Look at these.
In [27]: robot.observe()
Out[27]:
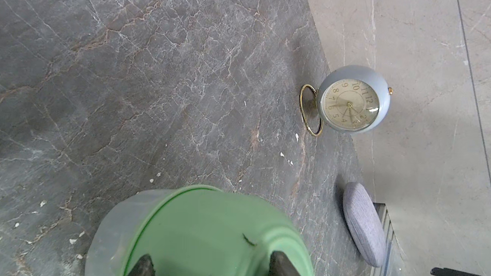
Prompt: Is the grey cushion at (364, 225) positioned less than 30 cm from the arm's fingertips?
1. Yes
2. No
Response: 2

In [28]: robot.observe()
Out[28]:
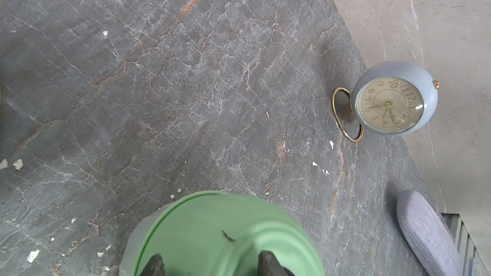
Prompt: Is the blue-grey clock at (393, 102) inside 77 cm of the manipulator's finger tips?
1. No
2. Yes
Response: 2

